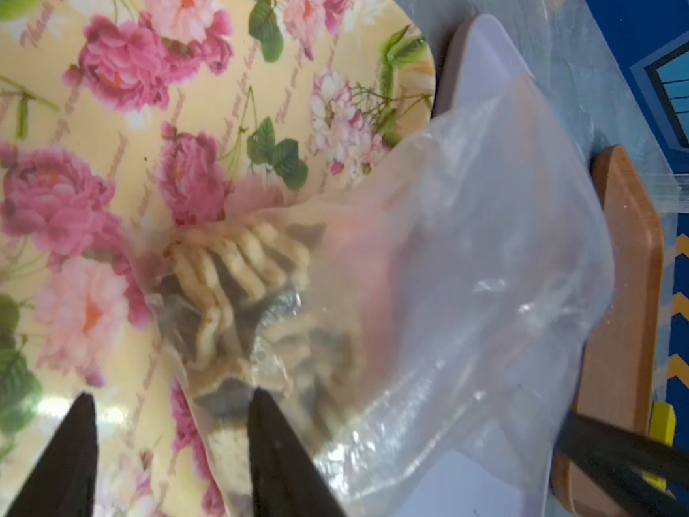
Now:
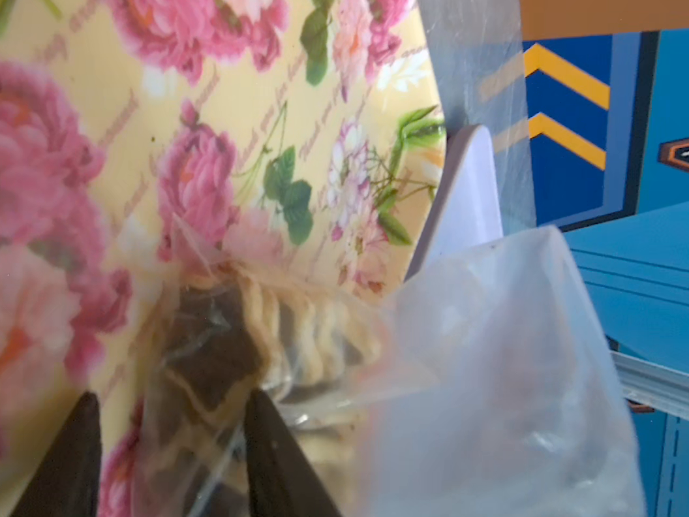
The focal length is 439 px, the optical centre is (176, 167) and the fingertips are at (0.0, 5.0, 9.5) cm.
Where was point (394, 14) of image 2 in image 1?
out of view
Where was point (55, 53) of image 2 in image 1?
[62, 132]
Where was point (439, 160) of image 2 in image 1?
[429, 70]
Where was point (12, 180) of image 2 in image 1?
[59, 219]
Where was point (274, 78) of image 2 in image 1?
[233, 74]
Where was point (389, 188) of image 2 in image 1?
[388, 110]
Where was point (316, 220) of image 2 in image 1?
[311, 165]
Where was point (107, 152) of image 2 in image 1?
[115, 180]
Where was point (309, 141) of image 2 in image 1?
[283, 107]
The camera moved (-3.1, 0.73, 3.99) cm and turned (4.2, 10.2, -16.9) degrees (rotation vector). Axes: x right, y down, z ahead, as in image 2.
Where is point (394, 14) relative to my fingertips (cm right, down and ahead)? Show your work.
Match in image 1: out of view, so can't triangulate
Estimated depth ≈ 17.0 cm
Right of the camera ≈ 8.5 cm
Down from the camera ≈ -5.6 cm
Offset = (right, down, depth) − fingertips = (8.5, -5.6, 17.0) − (0.0, 5.0, 9.5) = (8.5, -10.6, 7.5) cm
Between the fingers? no
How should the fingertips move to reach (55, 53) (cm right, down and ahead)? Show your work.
Match in image 1: (62, 132)
Lens distortion: small
With the camera's turn undone = (62, 132) rotated by (-4.2, -10.2, 16.9) degrees = (-13, 117)
Shift in x = -13 − 55 = -68 px
Pixels from centre = -13 − 176 = -189 px
Depth = (focal length × move right − pixels from centre × move ahead) ÷ shift = (439 × (-3.1) − (-189) × 3.99) ÷ (-68) = (-1360.9 − (-754.11)) ÷ (-68) = -606.79 ÷ (-68) = 8.9 cm
Right of the camera = (x − centre x) × depth ÷ focal length = (55 − 176) × 8.9 ÷ 439 = -2.5 cm
Down from the camera = (y − centre y) × depth ÷ focal length = (53 − 167) × 8.9 ÷ 439 = -2.3 cm
Offset = (right, down, depth) − fingertips = (-2.5, -2.3, 8.9) − (0.0, 5.0, 9.5) = (-2.5, -7.3, -0.6) cm
Between the fingers? no
